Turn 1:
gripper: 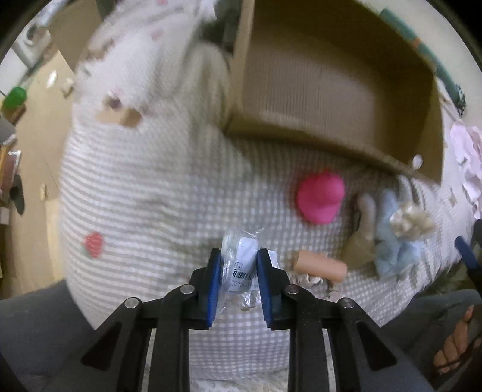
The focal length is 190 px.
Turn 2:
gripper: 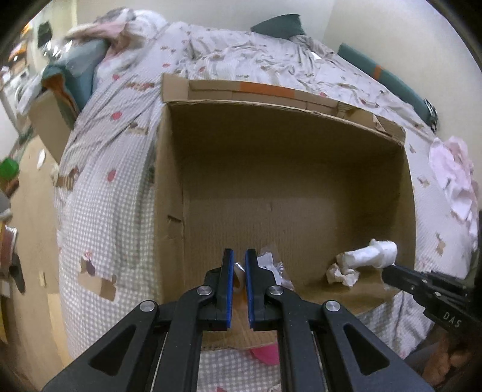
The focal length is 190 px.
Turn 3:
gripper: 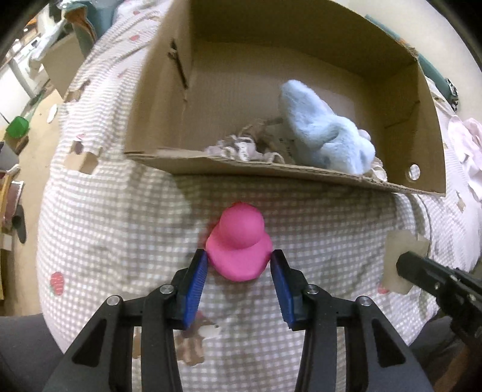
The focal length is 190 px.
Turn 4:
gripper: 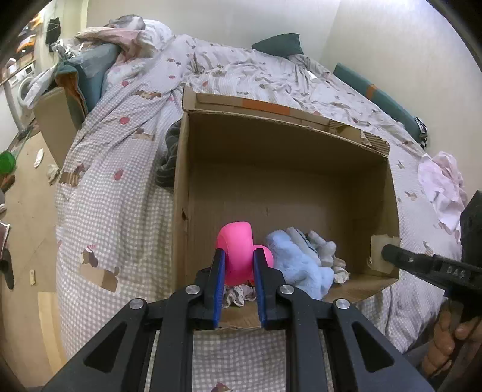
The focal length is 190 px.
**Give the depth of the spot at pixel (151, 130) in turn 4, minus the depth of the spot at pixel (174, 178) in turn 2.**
18 centimeters

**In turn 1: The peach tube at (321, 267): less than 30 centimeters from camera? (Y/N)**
Y

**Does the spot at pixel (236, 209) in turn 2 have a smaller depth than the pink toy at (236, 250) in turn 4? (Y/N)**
N

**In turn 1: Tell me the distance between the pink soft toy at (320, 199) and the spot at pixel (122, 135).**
20 centimeters

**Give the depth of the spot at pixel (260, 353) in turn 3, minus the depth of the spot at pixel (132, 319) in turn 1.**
5 centimeters

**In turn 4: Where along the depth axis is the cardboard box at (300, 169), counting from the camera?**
27 centimeters

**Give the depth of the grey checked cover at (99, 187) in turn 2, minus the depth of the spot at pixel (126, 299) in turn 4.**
6 centimeters

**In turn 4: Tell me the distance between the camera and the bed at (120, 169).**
27 centimeters

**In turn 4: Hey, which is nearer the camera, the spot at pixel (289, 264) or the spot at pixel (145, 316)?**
The spot at pixel (145, 316)

